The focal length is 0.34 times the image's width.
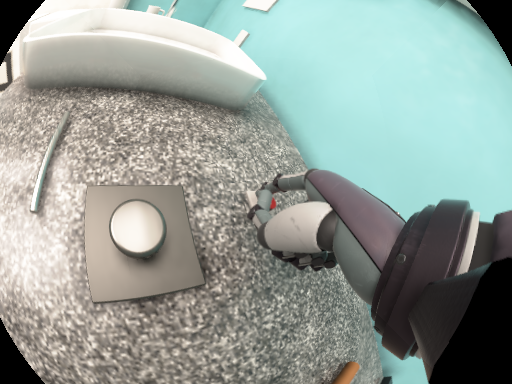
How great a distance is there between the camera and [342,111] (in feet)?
1.096

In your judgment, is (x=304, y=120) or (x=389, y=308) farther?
(x=304, y=120)

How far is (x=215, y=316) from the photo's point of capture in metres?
0.121

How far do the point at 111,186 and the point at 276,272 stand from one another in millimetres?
195

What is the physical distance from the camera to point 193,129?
0.227 meters

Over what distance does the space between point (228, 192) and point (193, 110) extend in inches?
6.25

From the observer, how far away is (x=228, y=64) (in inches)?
8.69

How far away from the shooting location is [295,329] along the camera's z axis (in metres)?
0.152

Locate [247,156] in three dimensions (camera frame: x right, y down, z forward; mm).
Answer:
(-13, -56, 267)

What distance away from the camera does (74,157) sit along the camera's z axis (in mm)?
103

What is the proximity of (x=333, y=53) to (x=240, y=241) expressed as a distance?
50.2 centimetres

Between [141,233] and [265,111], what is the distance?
418mm

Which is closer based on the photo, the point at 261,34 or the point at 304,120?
the point at 304,120

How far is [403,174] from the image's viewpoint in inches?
9.55

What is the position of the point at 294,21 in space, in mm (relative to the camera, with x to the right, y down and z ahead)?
(141, -625, 396)

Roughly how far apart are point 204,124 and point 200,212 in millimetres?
150

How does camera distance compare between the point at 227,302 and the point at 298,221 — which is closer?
the point at 298,221

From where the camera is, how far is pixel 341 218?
0.231 feet

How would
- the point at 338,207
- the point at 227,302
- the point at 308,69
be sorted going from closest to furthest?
the point at 338,207
the point at 227,302
the point at 308,69

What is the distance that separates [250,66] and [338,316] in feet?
1.747

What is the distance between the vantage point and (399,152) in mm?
246

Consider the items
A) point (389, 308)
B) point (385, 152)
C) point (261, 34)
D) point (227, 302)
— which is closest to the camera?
point (389, 308)

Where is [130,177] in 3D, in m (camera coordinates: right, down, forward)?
(-0.125, -0.014, 0.139)
